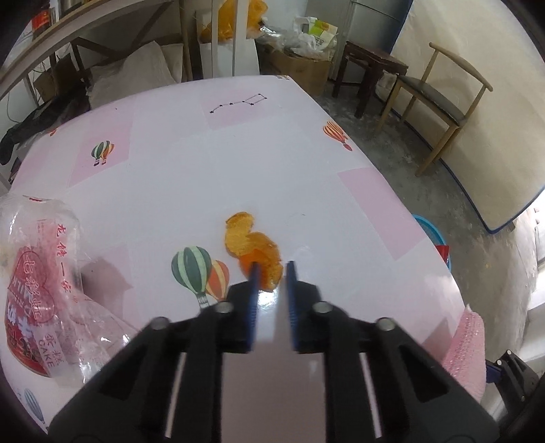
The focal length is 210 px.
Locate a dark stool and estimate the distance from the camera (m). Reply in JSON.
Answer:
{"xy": [371, 65], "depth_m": 0.862}

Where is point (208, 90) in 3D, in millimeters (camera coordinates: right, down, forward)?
(-100, -194, 270)

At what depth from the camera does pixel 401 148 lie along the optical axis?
1072 mm

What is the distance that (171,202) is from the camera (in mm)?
164

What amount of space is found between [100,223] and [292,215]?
0.177 meters

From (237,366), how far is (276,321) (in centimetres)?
4.1

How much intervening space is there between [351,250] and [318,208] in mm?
45

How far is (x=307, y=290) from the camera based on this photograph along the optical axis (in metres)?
0.094

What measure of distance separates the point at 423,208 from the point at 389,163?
0.299 m

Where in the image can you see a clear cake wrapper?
[37,290]

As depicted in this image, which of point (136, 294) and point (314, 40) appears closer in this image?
point (136, 294)

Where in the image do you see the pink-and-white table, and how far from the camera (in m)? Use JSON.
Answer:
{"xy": [204, 170], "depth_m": 0.184}

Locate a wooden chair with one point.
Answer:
(443, 99)

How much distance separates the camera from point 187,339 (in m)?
0.064

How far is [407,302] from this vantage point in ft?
0.451

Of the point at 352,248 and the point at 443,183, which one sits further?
the point at 443,183

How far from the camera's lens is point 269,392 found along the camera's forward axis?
99mm

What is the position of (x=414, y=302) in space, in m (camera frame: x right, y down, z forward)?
(0.119, 0.072, 0.137)

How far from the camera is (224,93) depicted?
0.266 m

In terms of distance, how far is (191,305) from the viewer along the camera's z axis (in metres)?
0.125
